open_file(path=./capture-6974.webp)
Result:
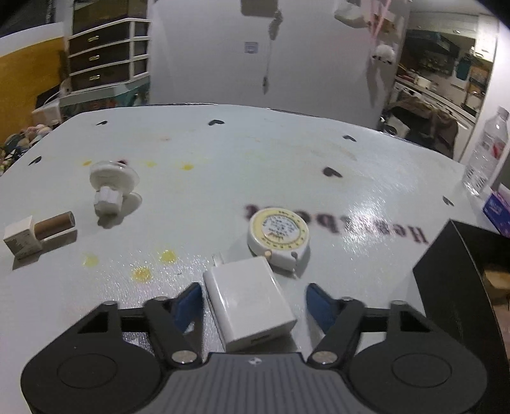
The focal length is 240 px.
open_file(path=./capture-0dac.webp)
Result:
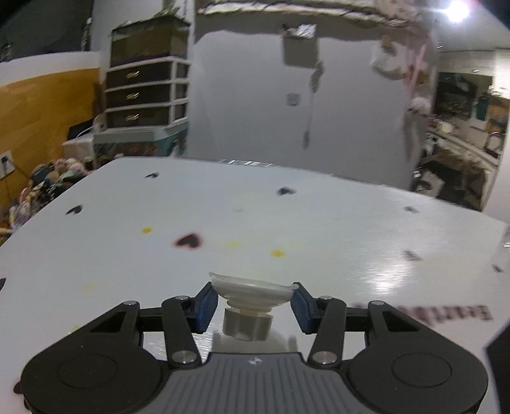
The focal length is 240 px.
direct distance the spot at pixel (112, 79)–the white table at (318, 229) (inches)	39.8
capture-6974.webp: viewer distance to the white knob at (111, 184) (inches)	7.8
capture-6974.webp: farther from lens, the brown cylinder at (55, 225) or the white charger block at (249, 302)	brown cylinder
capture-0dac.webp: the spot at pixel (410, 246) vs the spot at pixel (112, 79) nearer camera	spot at pixel (410, 246)
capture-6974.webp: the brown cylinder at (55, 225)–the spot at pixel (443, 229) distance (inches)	13.9
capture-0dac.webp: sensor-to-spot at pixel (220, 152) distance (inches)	42.3
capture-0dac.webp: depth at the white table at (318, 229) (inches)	12.4
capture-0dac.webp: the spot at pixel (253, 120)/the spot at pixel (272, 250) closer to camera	spot at pixel (272, 250)
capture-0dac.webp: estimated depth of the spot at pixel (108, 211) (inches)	12.3
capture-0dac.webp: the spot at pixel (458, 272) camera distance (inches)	10.0
